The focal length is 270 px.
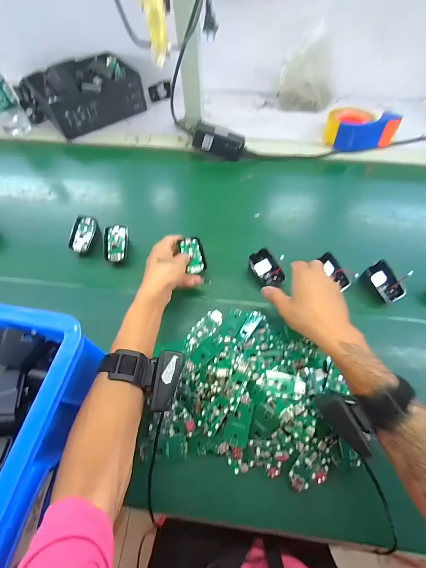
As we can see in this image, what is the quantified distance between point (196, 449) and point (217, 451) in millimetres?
29

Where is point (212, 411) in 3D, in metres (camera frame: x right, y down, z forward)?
(-0.001, 0.175, 0.377)

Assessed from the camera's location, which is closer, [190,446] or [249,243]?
[190,446]

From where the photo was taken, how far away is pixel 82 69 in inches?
27.88

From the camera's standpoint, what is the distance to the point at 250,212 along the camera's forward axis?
1058mm

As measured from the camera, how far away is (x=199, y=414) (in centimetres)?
38.1

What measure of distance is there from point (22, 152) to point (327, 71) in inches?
33.14

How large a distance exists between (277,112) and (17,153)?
734 mm

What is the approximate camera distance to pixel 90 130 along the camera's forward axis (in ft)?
2.330

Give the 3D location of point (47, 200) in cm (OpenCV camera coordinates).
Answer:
(-37.7, -18.9, 62.6)

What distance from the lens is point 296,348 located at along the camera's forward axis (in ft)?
1.357

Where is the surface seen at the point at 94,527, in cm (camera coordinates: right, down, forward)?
(-9.7, 20.0, 22.5)

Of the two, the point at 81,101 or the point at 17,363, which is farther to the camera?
the point at 81,101

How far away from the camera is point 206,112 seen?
0.751 metres

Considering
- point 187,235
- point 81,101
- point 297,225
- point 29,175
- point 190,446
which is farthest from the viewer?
point 187,235

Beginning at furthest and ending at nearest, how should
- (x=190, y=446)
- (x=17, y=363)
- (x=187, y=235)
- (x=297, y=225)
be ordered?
(x=187, y=235)
(x=297, y=225)
(x=190, y=446)
(x=17, y=363)

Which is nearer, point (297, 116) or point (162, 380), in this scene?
point (162, 380)

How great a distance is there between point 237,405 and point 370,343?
0.296 metres

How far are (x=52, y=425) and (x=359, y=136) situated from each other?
0.805m

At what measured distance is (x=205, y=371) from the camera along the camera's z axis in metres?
0.404

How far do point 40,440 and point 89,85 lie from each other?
81.7 centimetres

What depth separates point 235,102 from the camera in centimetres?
75.0

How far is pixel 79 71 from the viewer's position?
0.705 metres
